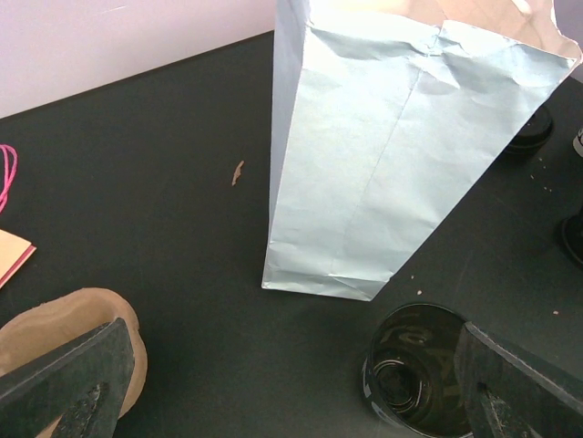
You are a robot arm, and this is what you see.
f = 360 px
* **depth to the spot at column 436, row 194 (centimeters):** 21.9
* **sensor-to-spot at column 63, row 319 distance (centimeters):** 27.9
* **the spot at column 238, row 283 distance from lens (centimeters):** 36.2
